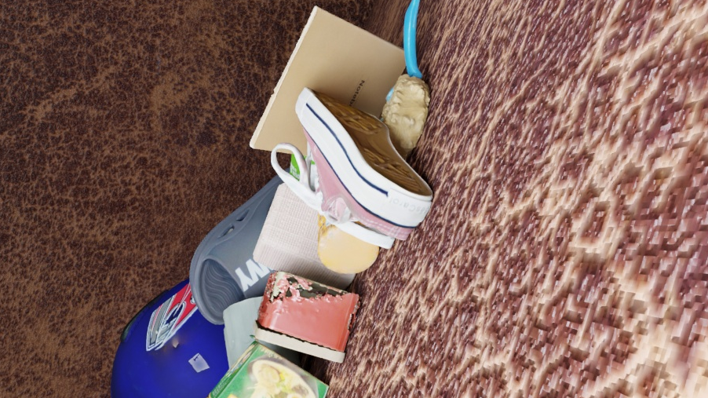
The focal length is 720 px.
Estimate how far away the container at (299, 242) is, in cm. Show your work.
Opposite edges: (257, 240), (355, 276)
Real size across the line of sight ≈ 11.8 cm
Size in pixels = √((355 − 257)² + (276 − 240)²) = 104 px
Depth = focal length × real size ÷ size in pixels = 720 × 11.8 ÷ 104 = 81.7 cm
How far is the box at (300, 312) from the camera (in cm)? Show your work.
Opposite edges: (260, 303), (350, 329)
Real size across the line of sight ≈ 9.4 cm
Size in pixels = √((350 − 260)² + (329 − 303)²) = 94 px
Depth = focal length × real size ÷ size in pixels = 720 × 9.4 ÷ 94 = 72.0 cm
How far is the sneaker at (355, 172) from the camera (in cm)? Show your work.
Opposite edges: (304, 88), (405, 239)
Real size across the line of sight ≈ 15.7 cm
Size in pixels = √((405 − 304)² + (239 − 88)²) = 182 px
Depth = focal length × real size ÷ size in pixels = 720 × 15.7 ÷ 182 = 62.1 cm
